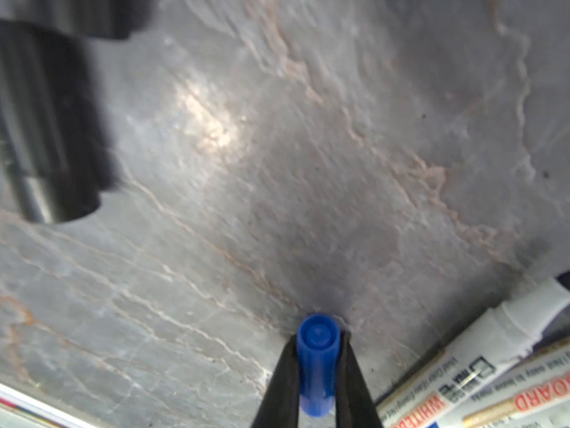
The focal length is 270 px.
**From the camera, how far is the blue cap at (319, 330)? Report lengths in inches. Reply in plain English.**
Measured from the camera, the blue cap at (319, 330) is 3.2 inches away.

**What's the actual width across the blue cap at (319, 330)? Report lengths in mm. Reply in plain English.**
The real width of the blue cap at (319, 330) is roughly 11 millimetres.

